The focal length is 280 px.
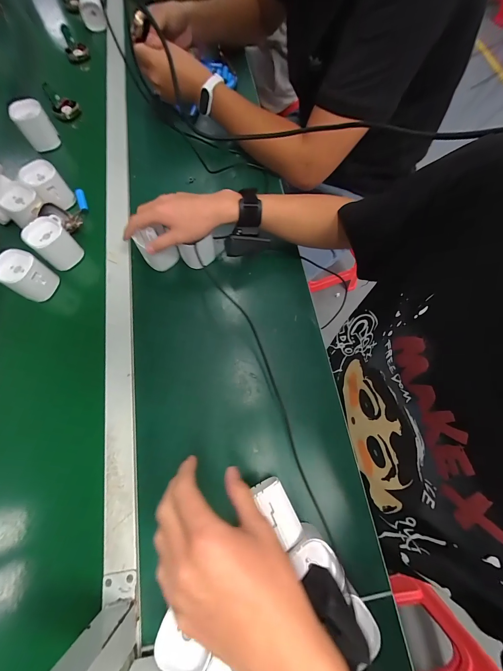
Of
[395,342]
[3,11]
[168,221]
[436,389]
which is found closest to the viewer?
[436,389]

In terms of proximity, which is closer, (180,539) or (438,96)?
(180,539)

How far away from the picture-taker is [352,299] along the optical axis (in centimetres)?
129.2

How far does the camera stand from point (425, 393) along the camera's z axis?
0.762ft

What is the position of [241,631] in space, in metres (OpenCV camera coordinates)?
(-0.006, 0.179, 0.166)

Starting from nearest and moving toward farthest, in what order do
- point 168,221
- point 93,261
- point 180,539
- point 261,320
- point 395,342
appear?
1. point 180,539
2. point 395,342
3. point 168,221
4. point 261,320
5. point 93,261

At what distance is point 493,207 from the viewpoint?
7.69 inches

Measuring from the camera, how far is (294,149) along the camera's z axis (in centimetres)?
46.9

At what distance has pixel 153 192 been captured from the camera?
56.1 centimetres

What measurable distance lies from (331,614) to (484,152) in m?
0.36

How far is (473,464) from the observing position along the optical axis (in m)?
0.20

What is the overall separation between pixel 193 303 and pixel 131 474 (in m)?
0.27

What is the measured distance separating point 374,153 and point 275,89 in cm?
68.6

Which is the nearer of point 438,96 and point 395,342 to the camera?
point 395,342

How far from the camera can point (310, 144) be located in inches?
17.99

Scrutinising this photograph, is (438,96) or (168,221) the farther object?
(438,96)

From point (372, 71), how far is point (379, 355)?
419mm

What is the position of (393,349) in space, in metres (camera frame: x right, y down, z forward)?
(0.142, 0.014, 0.275)

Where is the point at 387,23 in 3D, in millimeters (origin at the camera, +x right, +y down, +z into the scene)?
(186, -429, 377)

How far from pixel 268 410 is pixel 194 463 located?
290 millimetres

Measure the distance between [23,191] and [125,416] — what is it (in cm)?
42.3

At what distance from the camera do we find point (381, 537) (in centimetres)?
34.4

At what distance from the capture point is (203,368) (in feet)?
1.67
